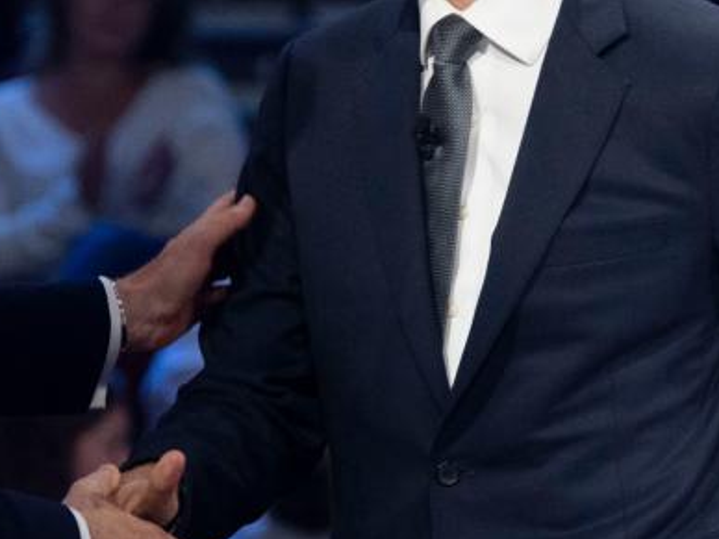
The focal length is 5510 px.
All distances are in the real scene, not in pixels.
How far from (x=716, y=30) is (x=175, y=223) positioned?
580cm

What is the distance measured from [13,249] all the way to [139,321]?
4753 mm

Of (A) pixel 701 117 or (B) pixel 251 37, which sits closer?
(A) pixel 701 117

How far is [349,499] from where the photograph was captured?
532 cm

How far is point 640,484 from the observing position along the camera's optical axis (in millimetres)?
5091

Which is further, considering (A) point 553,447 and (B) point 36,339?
(B) point 36,339

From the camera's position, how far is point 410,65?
5440mm

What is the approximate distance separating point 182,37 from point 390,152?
5895 millimetres

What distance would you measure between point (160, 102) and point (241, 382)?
5.51m

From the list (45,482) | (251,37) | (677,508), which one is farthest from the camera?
(251,37)

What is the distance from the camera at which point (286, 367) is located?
563 cm

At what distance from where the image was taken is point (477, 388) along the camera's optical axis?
5139 mm

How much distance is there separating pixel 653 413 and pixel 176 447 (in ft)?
2.20

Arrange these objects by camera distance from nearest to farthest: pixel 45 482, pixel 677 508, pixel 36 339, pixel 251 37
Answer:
pixel 677 508 < pixel 36 339 < pixel 45 482 < pixel 251 37

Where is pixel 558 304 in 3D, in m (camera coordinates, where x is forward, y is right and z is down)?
(5.14, 0.19, 0.03)

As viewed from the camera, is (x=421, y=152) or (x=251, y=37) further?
(x=251, y=37)

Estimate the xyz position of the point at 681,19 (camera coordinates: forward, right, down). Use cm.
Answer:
(530, 31, -24)

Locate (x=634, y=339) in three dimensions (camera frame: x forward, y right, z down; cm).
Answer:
(512, 26, 7)

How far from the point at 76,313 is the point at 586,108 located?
1.05 m

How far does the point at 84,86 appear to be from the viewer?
11.2 metres

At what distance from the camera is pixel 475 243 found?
17.4 ft

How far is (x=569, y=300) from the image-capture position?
16.8ft

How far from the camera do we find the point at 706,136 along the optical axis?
203 inches
